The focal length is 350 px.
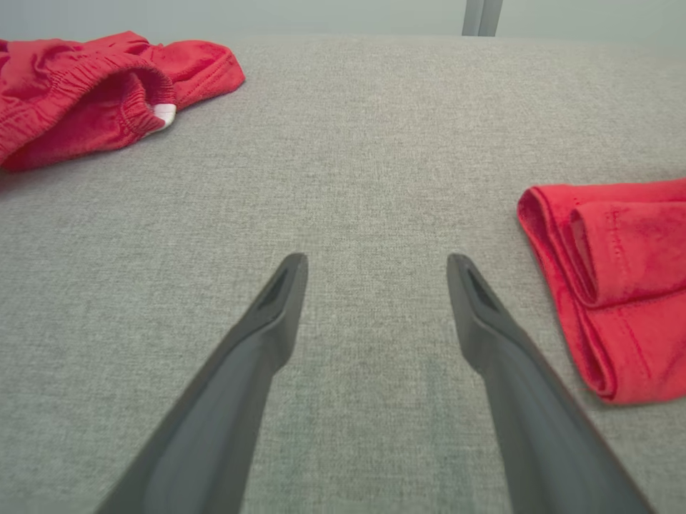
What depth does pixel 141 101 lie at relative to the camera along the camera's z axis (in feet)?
0.681

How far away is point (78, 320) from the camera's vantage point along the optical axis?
149 millimetres

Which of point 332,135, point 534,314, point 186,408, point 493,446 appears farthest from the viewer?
point 332,135

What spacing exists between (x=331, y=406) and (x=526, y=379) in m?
0.077

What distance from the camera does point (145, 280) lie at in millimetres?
158

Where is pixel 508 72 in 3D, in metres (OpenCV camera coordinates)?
(0.134, -0.150, 0.268)

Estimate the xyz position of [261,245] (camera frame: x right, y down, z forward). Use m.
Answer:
(-0.037, -0.006, 0.166)

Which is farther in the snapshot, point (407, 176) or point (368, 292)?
point (407, 176)

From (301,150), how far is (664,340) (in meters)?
0.193

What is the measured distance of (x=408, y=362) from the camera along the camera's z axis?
133mm

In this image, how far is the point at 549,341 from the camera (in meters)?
0.133

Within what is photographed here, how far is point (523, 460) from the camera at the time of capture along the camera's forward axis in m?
0.064

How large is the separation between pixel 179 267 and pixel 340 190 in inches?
3.39

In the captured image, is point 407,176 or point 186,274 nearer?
point 186,274

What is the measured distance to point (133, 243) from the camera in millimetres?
170

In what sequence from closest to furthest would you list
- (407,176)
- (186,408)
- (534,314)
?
(186,408) < (534,314) < (407,176)

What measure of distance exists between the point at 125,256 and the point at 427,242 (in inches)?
5.51

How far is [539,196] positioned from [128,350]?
185 millimetres

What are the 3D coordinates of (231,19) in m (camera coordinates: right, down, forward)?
(-0.188, -0.402, 0.583)

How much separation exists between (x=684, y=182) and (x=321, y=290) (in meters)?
0.181

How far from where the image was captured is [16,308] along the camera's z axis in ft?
0.505

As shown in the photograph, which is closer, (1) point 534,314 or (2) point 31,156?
(1) point 534,314

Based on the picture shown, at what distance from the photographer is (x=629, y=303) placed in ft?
0.427
